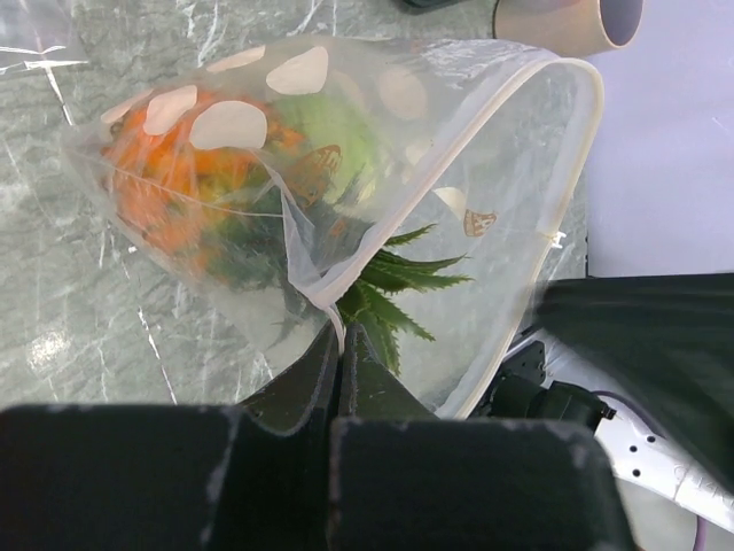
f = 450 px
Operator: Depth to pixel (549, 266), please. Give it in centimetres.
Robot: Approximately 63.2 centimetres
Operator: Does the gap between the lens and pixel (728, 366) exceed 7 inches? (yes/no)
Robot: No
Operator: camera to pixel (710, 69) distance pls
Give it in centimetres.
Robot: Approximately 52.9 centimetres
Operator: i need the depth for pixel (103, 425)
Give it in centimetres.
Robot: Approximately 3.3 centimetres
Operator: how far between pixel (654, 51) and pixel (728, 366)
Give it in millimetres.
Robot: Approximately 624 millimetres
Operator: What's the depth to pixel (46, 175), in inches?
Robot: Approximately 10.9 inches
